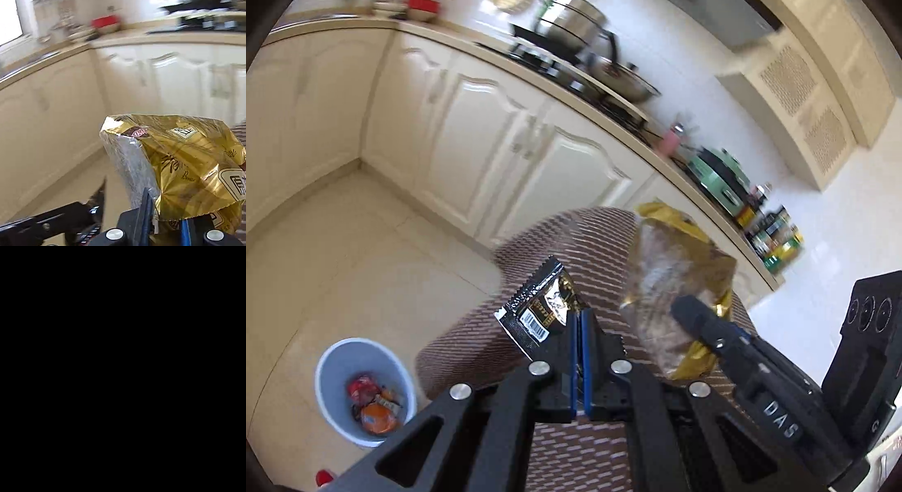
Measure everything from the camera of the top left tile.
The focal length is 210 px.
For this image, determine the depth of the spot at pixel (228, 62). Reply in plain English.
Around 0.692 m.
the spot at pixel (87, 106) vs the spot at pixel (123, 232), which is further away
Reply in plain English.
The more distant is the spot at pixel (87, 106).
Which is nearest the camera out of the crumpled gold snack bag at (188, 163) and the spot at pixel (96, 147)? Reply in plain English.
It's the crumpled gold snack bag at (188, 163).
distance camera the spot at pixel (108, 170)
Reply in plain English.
Depth: 1.406 m.
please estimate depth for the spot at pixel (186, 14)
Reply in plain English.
It's about 0.870 m away.
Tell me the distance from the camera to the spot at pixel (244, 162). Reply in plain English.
Approximately 0.108 m.
